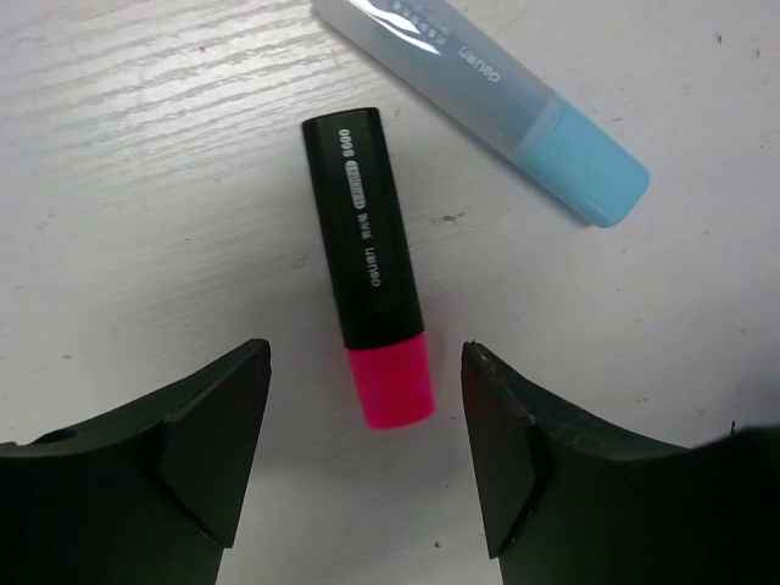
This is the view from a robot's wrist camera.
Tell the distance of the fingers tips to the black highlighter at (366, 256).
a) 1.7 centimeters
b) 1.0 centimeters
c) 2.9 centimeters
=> c)
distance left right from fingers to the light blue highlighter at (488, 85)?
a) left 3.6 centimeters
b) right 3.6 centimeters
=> b)
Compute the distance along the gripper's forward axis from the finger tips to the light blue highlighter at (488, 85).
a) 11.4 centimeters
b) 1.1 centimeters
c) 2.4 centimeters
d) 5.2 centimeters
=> d)
